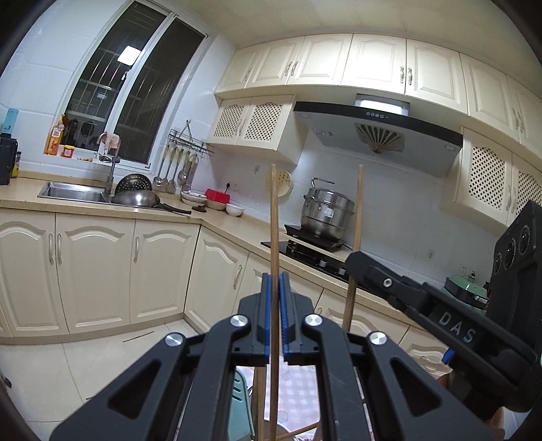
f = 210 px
Q1. What's the length of the vector from the surface at x=113, y=292 to the surface at x=222, y=96, in millimeters?
A1. 1698 mm

Q2. distance from camera to the surface at x=331, y=297, in millimeters?
A2. 802 mm

Q3. Where along the depth axis is the surface at x=295, y=375, counting from the camera, in millimeters?
A3. 355 mm

Q4. Is the surface at x=113, y=292 more remote from the camera than the surface at x=421, y=355? Answer yes or no.
A4. yes

